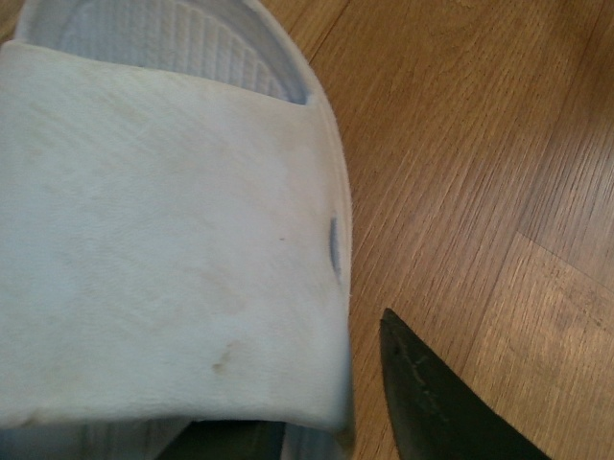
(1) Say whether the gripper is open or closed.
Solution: Open
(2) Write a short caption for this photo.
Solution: White slide sandal on a wooden floor
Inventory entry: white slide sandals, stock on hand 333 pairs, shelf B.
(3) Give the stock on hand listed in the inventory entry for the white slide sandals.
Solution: 333 pairs
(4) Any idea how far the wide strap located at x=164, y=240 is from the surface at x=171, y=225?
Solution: 3mm
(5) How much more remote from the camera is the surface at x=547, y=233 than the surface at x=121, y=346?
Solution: 101mm
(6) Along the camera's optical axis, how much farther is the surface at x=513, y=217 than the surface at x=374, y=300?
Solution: 25mm
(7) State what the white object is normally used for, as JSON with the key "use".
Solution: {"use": "worn on the foot as a slip-on sandal"}
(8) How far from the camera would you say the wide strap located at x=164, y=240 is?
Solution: 68mm
